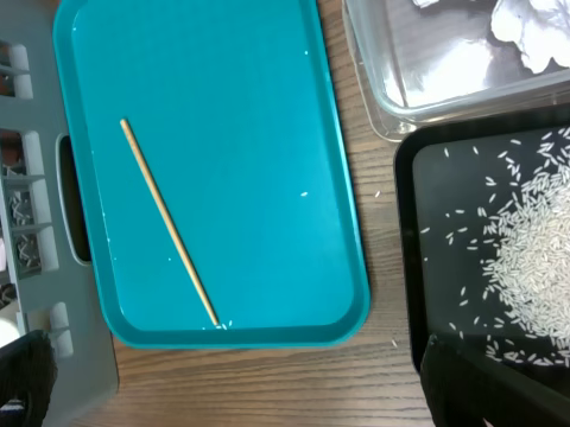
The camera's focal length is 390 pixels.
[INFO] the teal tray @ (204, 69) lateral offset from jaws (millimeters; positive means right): -33
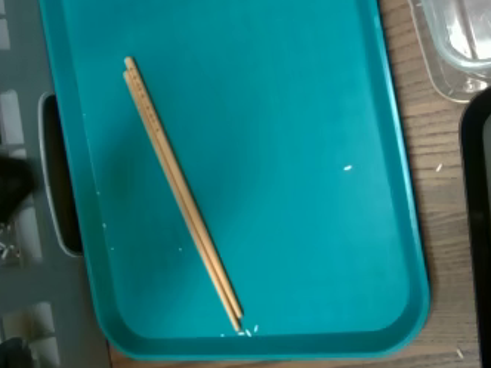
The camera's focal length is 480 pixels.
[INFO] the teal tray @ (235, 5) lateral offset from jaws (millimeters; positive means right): -24
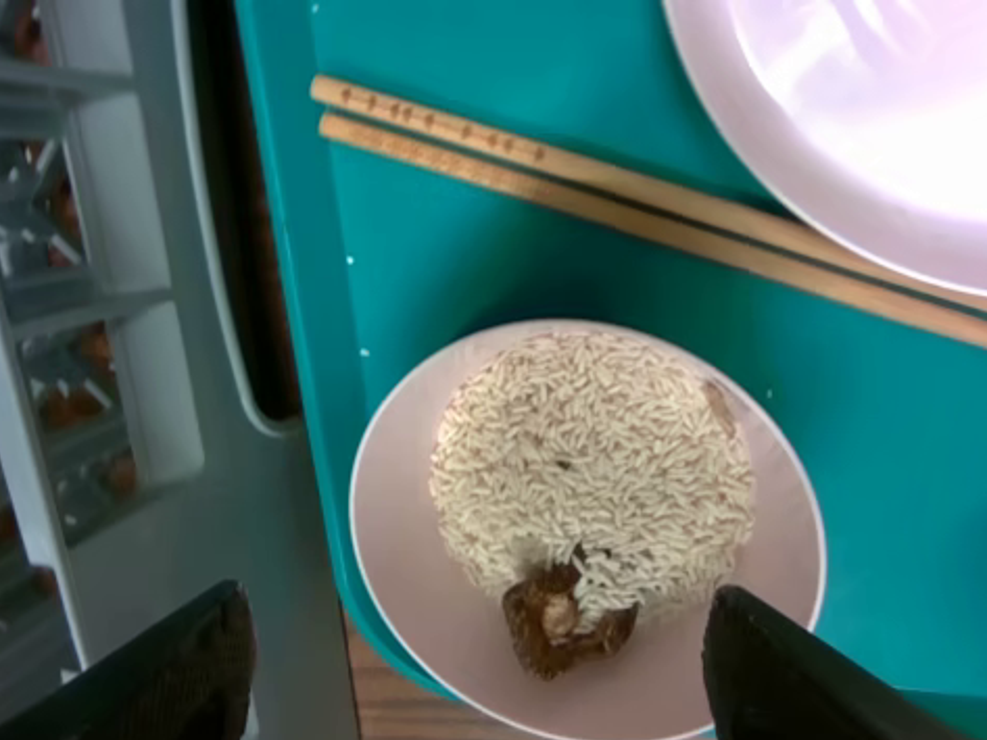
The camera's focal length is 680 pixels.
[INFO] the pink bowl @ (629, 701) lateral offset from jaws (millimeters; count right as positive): +42
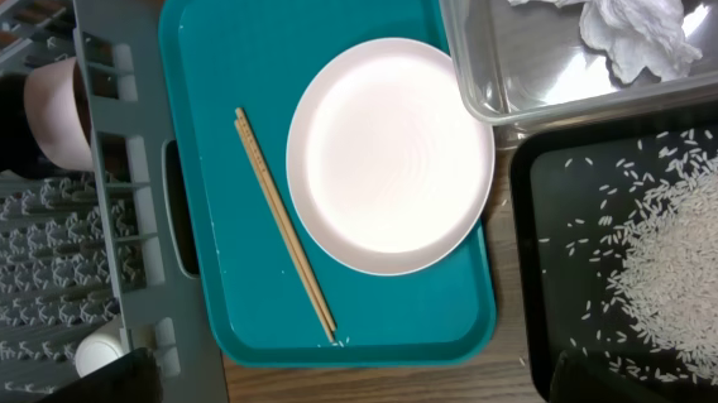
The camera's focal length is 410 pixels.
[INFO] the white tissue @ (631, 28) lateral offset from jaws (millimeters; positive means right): +156
